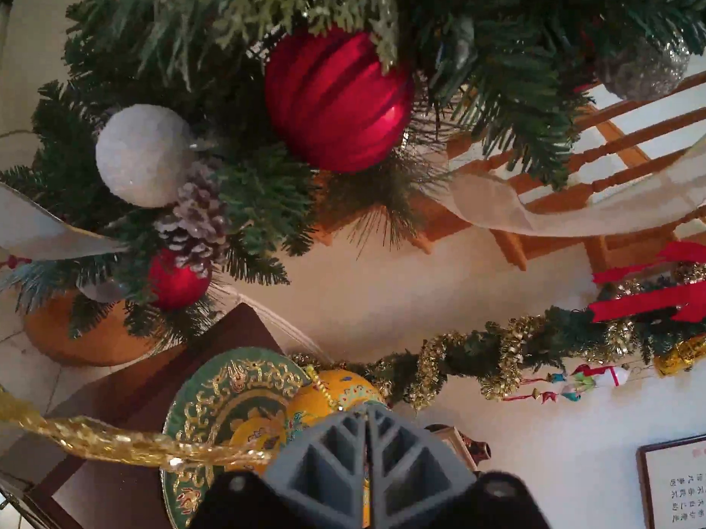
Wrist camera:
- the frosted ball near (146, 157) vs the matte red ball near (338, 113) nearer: matte red ball
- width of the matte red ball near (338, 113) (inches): 3
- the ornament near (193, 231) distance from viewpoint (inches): 8
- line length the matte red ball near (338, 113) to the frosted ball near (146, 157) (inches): 5
